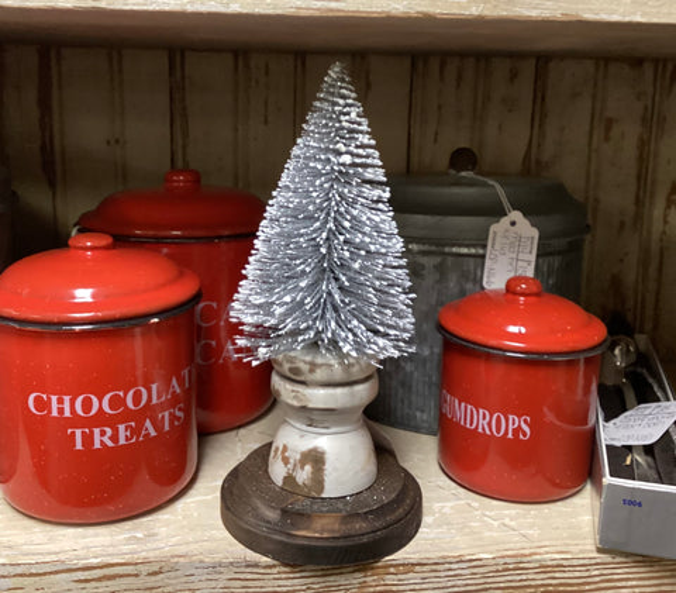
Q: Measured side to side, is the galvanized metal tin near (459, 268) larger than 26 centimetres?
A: no
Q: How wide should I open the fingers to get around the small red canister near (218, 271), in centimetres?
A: 13.8 centimetres
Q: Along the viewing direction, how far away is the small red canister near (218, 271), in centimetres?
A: 94.5 centimetres
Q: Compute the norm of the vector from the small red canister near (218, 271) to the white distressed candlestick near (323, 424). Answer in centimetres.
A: 17.6 centimetres
